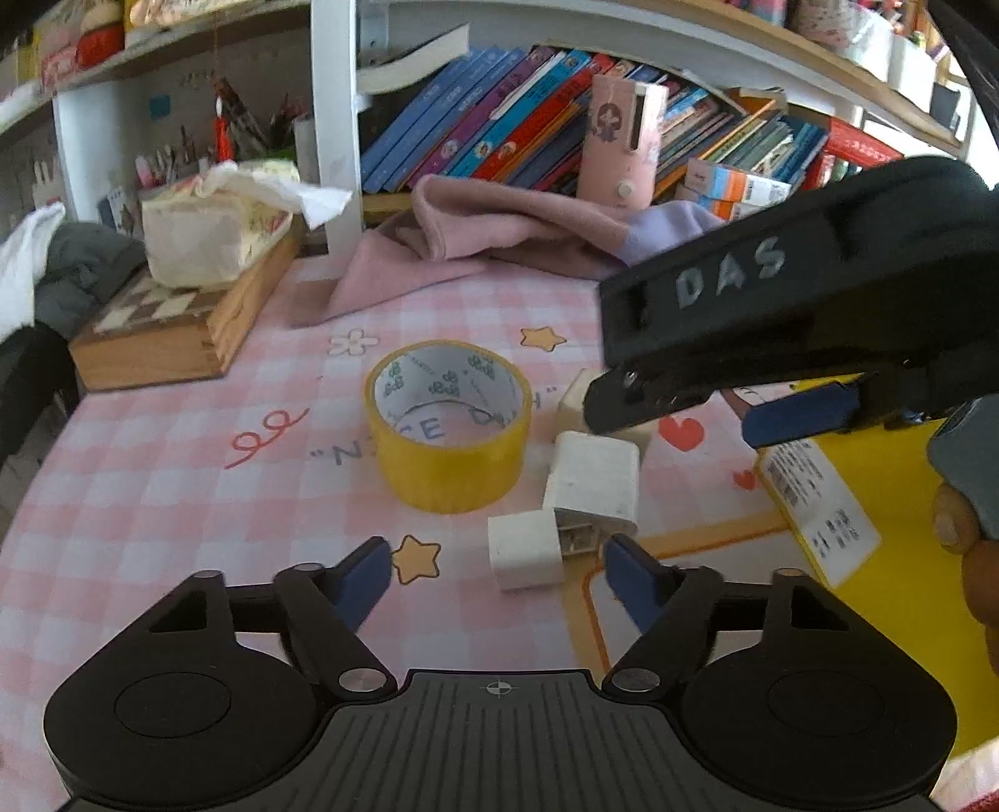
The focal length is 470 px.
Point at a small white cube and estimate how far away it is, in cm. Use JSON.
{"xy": [525, 553], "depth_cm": 18.4}
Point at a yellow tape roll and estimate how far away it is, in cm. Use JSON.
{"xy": [431, 478], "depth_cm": 21.2}
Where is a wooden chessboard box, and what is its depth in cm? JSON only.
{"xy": [154, 333], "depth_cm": 26.2}
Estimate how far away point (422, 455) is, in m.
0.205
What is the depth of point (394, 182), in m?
0.493
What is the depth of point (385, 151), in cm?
46.7
